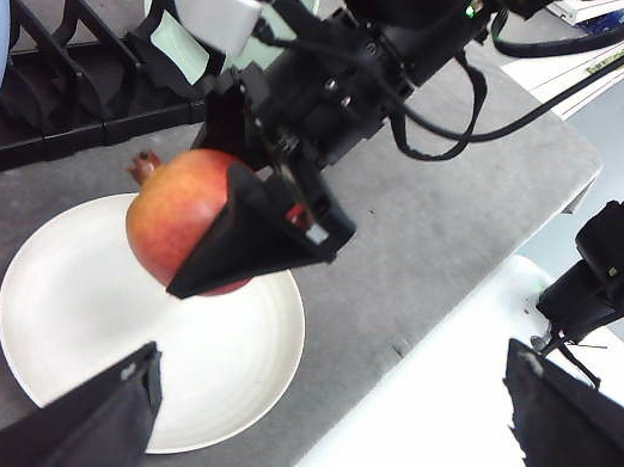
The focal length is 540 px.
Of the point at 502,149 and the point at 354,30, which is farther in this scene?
the point at 502,149

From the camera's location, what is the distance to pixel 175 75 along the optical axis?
21.67 inches

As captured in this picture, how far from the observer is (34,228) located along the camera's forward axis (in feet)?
1.346

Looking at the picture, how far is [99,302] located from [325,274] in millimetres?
191

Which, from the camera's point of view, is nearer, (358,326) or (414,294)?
(358,326)

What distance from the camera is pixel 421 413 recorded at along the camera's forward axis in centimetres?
43.4

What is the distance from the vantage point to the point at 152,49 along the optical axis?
0.563 m

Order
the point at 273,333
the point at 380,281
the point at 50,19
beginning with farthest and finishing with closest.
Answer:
1. the point at 50,19
2. the point at 380,281
3. the point at 273,333

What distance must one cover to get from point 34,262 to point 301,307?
18.8 centimetres

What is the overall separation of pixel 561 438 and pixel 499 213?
23.33 inches

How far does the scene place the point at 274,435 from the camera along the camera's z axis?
0.379 meters

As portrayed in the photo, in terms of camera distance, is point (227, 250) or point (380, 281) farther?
point (380, 281)

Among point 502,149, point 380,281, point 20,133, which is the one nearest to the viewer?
point 20,133

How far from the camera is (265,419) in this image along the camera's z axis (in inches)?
15.12

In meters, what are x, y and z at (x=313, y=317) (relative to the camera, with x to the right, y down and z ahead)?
(0.002, 0.070, 0.456)

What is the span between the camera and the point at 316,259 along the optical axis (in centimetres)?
25.6

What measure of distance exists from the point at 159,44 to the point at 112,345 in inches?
13.08

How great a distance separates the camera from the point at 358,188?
1.914 feet

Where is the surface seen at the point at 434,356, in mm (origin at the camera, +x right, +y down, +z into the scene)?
(108, 109, 477)

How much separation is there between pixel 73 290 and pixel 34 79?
21.6 centimetres

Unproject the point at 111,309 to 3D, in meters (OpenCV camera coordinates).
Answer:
(-0.139, 0.053, 0.387)

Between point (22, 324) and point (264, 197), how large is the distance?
20.7 centimetres

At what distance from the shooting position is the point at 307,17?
0.800 ft
